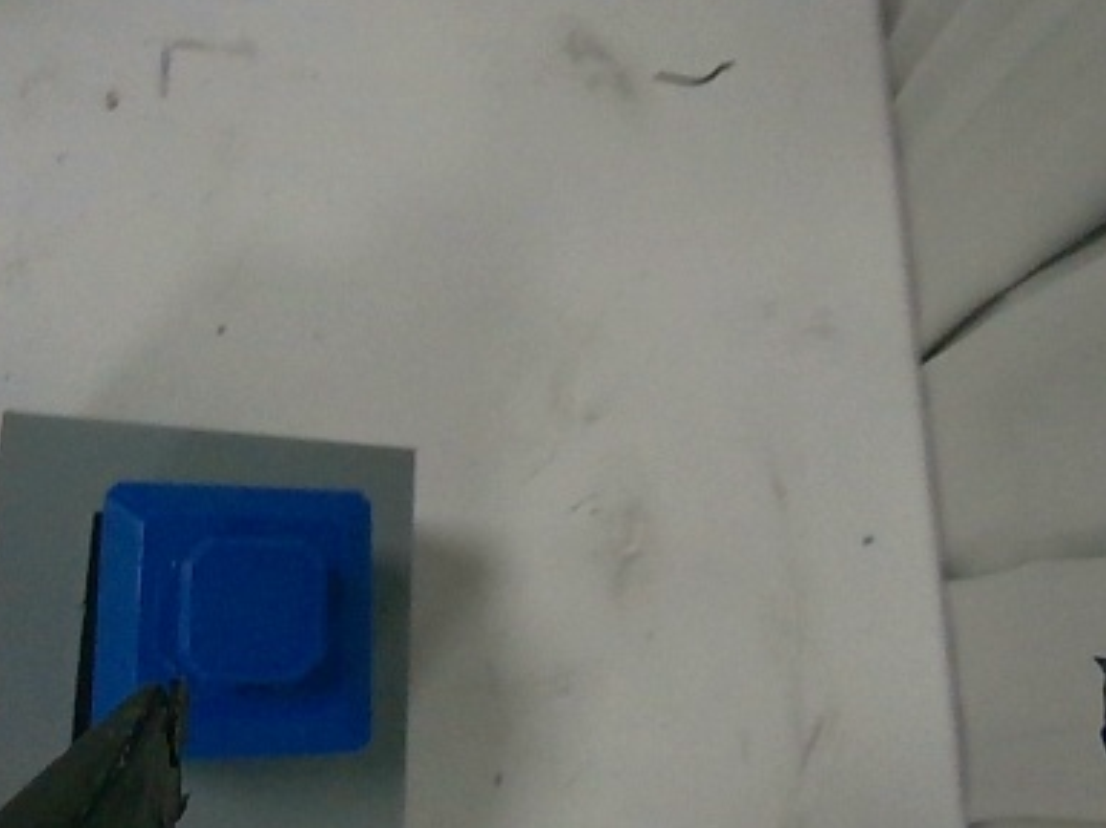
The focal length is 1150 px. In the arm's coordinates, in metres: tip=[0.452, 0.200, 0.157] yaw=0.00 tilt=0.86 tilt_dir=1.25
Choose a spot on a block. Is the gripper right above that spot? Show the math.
Block: at (239, 622)
Spot straight below the gripper: (341, 721)
Offset right in the picture ≈ -0.021 m
Offset up in the picture ≈ 0.014 m
Picture right, in the arm's axes = (cos(yaw), sin(yaw)) = (cos(0.00), sin(0.00)) = (1.000, 0.000)
Picture up, in the arm's axes = (-sin(yaw), cos(yaw)) = (0.000, 1.000)
Move = offset right × picture right + offset up × picture up = -0.021 × (1.000, 0.000) + 0.014 × (0.000, 1.000) = (-0.021, 0.014) m
Target = tip + move = (0.452, 0.200) + (-0.021, 0.014) = (0.431, 0.214) m
Distance to move = √((-0.021)² + 0.014²) = 0.025 m
Lined up (within 0.02 m)? 0.025 ≥ 0.02, so no
